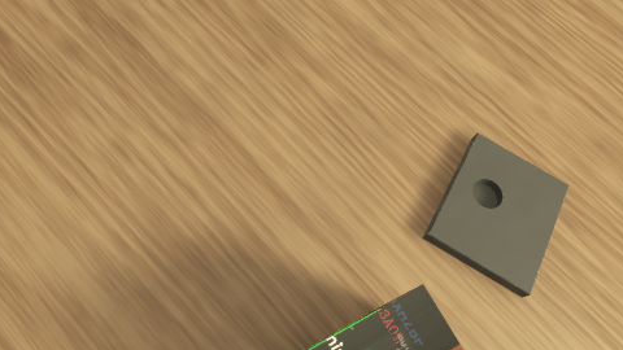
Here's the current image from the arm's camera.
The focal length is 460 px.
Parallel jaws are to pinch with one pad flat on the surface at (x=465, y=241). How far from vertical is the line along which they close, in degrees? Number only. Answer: 0
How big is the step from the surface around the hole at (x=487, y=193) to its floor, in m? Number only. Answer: 0.006
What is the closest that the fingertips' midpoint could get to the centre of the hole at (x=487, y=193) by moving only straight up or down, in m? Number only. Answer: 0.168
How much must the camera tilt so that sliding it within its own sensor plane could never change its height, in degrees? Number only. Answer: 27
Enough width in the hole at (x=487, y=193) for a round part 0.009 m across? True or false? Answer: True.
